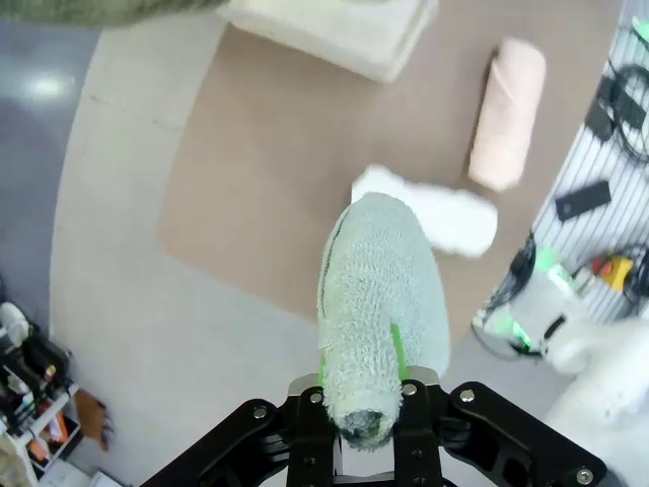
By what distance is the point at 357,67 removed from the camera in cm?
46.6

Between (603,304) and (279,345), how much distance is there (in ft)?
4.595

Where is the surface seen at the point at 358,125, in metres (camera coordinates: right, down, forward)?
(0.056, -0.185, 0.536)

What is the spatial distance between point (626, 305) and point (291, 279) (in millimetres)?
853

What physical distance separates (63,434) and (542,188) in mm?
3023

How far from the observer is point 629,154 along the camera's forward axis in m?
0.582

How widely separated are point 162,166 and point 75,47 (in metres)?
0.861

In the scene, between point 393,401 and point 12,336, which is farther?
point 12,336

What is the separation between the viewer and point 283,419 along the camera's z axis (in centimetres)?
10.3

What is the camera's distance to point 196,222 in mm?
618

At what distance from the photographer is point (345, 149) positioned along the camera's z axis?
551 mm

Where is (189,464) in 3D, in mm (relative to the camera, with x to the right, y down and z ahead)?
(-35, 56, 80)

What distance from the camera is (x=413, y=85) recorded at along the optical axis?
508 millimetres

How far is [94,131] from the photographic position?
1483mm

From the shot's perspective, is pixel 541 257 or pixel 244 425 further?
pixel 541 257

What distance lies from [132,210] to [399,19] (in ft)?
5.147

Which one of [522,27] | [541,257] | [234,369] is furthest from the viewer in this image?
[234,369]

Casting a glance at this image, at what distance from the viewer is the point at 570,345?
507mm

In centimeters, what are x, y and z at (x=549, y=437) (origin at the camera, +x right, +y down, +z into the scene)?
(6.1, 5.1, 7.6)

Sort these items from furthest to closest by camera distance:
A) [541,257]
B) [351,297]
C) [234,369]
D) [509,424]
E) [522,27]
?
[234,369] → [541,257] → [522,27] → [351,297] → [509,424]

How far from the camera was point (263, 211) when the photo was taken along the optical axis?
0.597 meters

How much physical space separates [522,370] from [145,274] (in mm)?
1702

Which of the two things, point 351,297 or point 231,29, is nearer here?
point 351,297
